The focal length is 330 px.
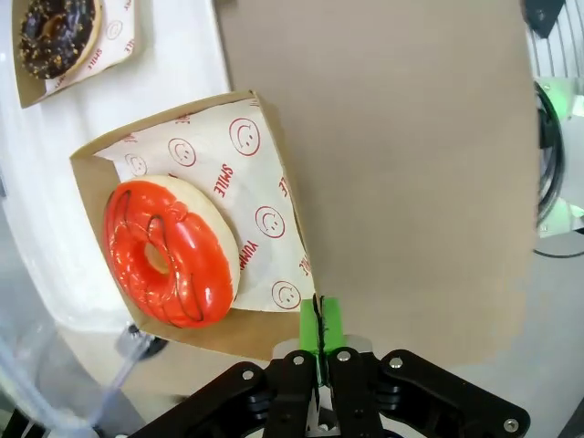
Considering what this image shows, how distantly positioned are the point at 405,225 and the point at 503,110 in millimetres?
135

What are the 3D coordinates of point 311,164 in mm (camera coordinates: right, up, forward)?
(17, 47, 261)

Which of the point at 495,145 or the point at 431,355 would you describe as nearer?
the point at 495,145

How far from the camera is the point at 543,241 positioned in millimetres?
408

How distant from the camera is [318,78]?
0.23m

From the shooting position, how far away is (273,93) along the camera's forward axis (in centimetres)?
24.2

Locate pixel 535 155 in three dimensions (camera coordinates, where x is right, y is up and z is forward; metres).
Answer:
(0.224, 0.062, 0.240)

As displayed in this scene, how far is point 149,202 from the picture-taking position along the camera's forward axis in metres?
0.16

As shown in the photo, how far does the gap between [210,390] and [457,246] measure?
263 millimetres

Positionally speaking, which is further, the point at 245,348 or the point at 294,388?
the point at 245,348

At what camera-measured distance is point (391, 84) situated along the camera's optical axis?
0.23 metres

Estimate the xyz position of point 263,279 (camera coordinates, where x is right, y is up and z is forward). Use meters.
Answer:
(-0.016, -0.032, 0.185)

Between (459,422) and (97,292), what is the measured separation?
0.36 metres

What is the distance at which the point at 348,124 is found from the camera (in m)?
0.25

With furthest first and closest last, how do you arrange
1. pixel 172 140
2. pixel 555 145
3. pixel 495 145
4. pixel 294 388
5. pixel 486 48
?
1. pixel 555 145
2. pixel 495 145
3. pixel 486 48
4. pixel 172 140
5. pixel 294 388

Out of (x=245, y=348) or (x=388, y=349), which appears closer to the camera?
(x=245, y=348)

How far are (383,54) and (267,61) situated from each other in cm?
8.9

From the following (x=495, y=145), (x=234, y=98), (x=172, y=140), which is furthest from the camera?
(x=495, y=145)

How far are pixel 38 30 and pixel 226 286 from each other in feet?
0.90

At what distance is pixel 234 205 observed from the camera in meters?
0.17

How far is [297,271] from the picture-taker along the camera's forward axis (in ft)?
0.57

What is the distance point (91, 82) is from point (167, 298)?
0.21 meters

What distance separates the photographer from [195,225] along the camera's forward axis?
0.15 m
